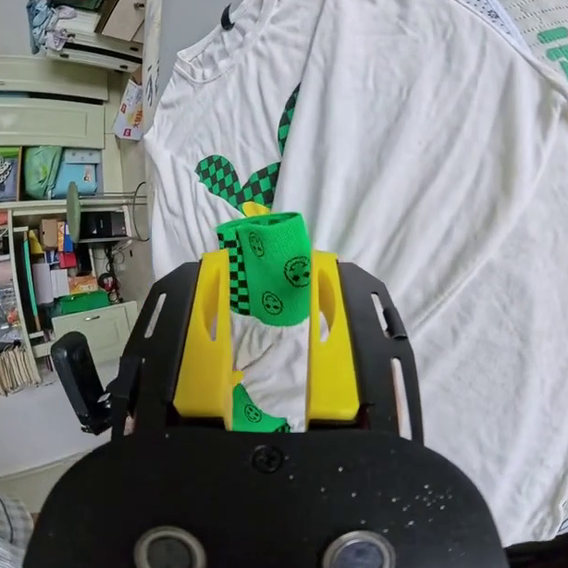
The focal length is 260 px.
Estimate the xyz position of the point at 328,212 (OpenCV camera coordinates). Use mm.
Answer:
(48, -75, 265)

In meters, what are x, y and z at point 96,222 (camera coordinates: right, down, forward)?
(-1.669, -0.516, 1.914)

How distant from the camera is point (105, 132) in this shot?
76.88 inches

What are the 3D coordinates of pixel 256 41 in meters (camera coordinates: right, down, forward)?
(-0.037, -0.352, 0.275)

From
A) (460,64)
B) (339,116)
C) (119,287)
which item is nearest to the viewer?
(460,64)

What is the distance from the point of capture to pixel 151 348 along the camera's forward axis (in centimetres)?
7.4

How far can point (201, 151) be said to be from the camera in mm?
382

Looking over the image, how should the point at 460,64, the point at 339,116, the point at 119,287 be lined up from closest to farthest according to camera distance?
the point at 460,64
the point at 339,116
the point at 119,287

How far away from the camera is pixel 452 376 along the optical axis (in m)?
0.213

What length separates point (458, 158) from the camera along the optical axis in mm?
181

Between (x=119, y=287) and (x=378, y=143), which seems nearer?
(x=378, y=143)

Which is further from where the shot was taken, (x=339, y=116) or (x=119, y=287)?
(x=119, y=287)

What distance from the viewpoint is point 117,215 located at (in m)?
2.023

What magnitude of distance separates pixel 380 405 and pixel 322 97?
30.0 centimetres

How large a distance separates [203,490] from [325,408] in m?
0.036

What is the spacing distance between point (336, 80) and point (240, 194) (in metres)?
0.192

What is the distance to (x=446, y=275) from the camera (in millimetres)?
206

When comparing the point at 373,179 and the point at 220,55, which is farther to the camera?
the point at 220,55

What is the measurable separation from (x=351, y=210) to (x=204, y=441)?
24.4 cm

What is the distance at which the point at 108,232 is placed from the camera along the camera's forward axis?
1987mm

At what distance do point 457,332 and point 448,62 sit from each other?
25.2 cm

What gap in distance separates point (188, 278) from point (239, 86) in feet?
1.180

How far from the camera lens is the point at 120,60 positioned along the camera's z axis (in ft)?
4.192
